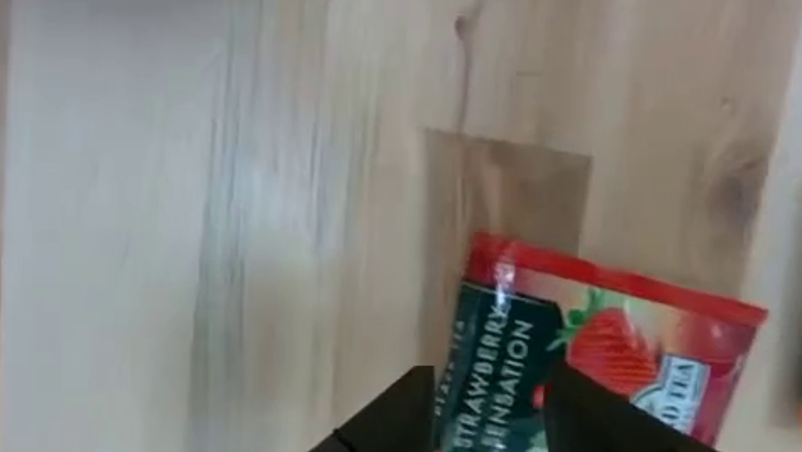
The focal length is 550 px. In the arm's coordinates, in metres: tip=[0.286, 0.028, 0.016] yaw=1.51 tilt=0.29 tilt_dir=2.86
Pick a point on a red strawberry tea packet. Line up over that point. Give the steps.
Red strawberry tea packet: at (655, 336)
Where the gripper would land: (480, 370)
Offset right in the image ≈ 0.044 m
Offset up in the image ≈ 0.008 m
Image right, in the arm's axes = (cos(yaw), sin(yaw)) = (cos(1.51), sin(1.51)) = (0.061, 0.998)
Image up, in the arm's axes = (-sin(yaw), cos(yaw)) = (-0.998, 0.061)
Move = offset right * image right + offset up * image up = 0.044 * (0.061, 0.998) + 0.008 * (-0.998, 0.061) = (-0.005, 0.044) m
Goal = tip + move = (0.286, 0.028) + (-0.005, 0.044) = (0.281, 0.072) m
Length of the move = sqrt((-0.005)^2 + 0.044^2) = 0.044 m
Lined up before moving (within 0.02 m)? 0.044 >= 0.02, so no
